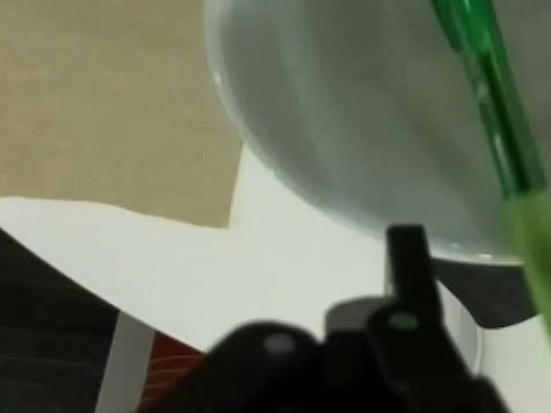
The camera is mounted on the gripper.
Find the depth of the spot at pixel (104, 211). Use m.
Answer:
0.34
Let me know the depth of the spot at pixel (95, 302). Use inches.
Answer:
66
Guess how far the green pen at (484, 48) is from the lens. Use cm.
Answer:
18
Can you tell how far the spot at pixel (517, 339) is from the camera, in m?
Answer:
0.32
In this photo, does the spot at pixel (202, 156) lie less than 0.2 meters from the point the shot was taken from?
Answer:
No.
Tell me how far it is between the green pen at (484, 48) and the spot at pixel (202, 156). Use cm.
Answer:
15
